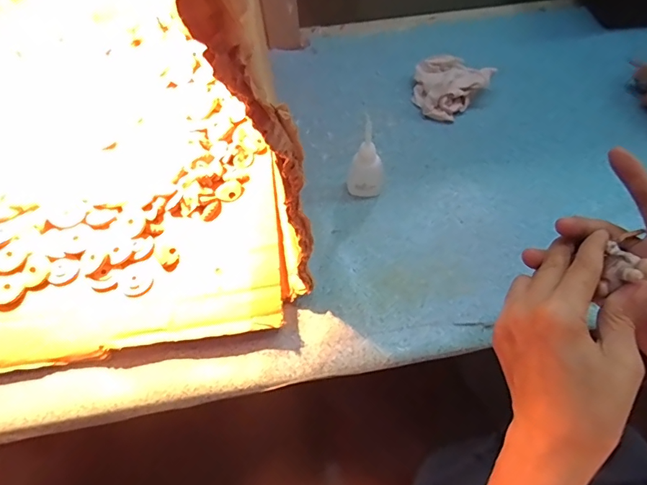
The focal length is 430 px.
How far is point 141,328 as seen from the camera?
36.2 cm

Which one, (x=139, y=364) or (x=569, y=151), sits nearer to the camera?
(x=139, y=364)

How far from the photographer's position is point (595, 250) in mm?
245

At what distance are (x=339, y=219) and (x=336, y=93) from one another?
173 mm

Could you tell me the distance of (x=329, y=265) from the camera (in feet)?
1.288

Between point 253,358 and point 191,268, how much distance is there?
0.320 feet

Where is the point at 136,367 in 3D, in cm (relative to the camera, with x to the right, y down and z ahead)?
(-15.1, 10.1, 36.0)

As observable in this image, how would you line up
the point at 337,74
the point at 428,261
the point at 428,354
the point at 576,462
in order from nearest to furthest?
1. the point at 576,462
2. the point at 428,354
3. the point at 428,261
4. the point at 337,74

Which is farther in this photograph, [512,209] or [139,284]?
[512,209]

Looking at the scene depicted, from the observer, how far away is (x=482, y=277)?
1.261ft

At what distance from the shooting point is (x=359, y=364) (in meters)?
0.354

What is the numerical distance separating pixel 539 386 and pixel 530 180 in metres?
0.269

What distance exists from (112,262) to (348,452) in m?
0.514

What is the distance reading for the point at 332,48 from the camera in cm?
53.5

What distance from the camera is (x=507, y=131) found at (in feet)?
1.503

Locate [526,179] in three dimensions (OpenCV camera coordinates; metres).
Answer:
(0.212, -0.066, 0.436)

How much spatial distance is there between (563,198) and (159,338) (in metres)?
0.396

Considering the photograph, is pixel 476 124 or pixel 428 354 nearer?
pixel 428 354

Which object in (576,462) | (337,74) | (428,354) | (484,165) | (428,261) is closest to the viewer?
(576,462)

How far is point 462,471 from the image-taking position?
19.40 inches

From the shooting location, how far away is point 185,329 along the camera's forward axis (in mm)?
359

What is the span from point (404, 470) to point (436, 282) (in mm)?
479

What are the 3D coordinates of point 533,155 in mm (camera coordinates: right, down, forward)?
(224, -93, 446)
